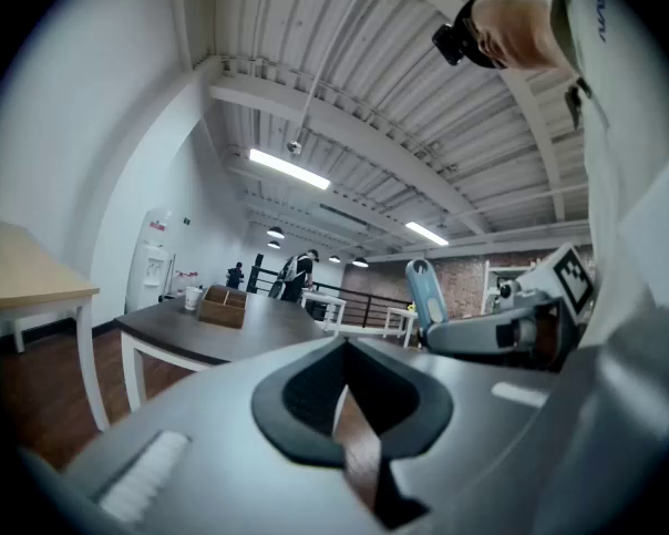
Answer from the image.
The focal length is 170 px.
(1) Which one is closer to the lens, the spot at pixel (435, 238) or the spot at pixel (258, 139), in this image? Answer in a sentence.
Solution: Of the spot at pixel (258, 139) and the spot at pixel (435, 238), the one nearer the lens is the spot at pixel (258, 139).
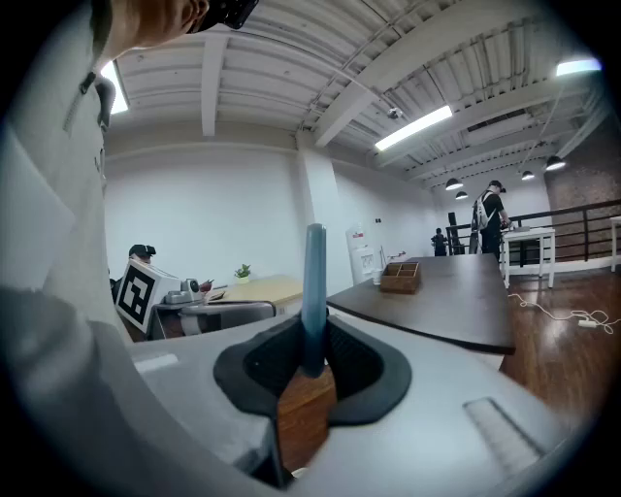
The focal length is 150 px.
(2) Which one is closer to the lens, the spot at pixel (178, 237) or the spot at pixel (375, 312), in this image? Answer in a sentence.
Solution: Of the spot at pixel (375, 312) and the spot at pixel (178, 237), the one nearer the lens is the spot at pixel (375, 312).
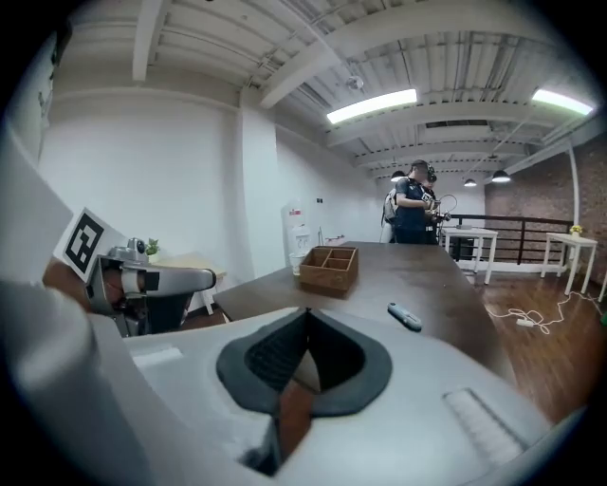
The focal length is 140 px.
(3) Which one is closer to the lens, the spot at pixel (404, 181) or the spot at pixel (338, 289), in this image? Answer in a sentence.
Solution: Of the spot at pixel (338, 289) and the spot at pixel (404, 181), the one nearer the lens is the spot at pixel (338, 289).
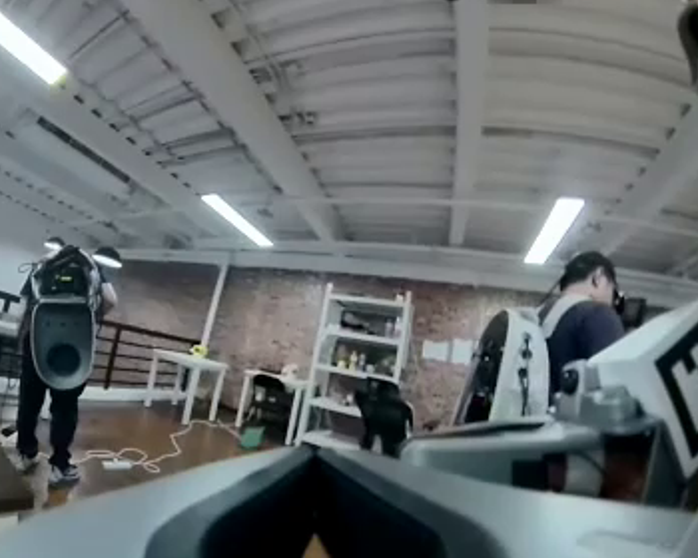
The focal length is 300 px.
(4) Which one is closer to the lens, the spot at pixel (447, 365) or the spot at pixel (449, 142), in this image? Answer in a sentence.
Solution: Of the spot at pixel (449, 142) and the spot at pixel (447, 365), the one nearer the lens is the spot at pixel (449, 142).
